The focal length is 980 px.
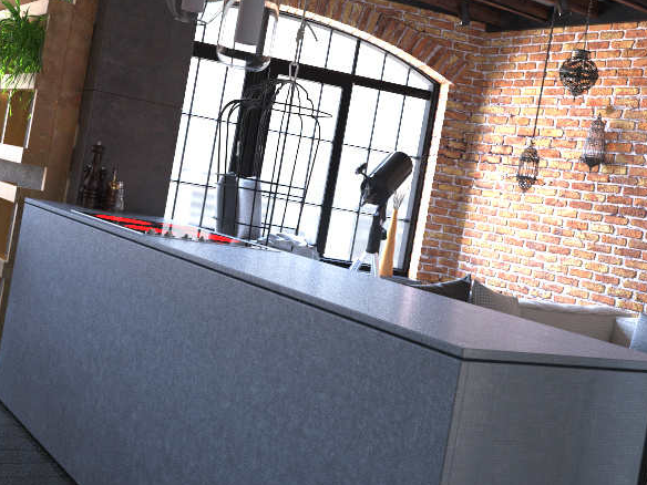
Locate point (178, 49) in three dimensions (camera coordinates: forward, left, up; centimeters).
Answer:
(447, 65, 87)

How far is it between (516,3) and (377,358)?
555 centimetres

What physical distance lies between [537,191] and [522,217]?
0.24 metres

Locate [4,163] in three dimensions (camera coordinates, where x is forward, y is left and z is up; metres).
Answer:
(5.46, 1.72, 0.43)

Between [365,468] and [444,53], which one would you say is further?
[444,53]

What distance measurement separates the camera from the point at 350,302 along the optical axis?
7.02ft

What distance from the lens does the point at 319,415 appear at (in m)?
2.07

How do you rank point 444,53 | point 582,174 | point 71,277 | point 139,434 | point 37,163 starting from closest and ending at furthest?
point 139,434 → point 71,277 → point 37,163 → point 582,174 → point 444,53

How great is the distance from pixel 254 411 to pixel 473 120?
19.0ft

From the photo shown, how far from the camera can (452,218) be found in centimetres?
784

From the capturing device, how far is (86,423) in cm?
325

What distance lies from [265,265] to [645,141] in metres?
4.20

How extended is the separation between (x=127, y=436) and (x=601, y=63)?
15.8 feet

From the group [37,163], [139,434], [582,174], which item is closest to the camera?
[139,434]

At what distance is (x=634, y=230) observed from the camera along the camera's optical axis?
624 centimetres

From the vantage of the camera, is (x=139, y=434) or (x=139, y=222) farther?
(x=139, y=222)

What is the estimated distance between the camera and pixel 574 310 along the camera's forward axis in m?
5.77

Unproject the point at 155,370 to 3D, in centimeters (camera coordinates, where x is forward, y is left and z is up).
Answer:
(283, 47, -36)

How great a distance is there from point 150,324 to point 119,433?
1.18 feet

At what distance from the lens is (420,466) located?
5.78 feet

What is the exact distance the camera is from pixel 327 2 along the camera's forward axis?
7451 millimetres

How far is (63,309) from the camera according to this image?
3.60 meters
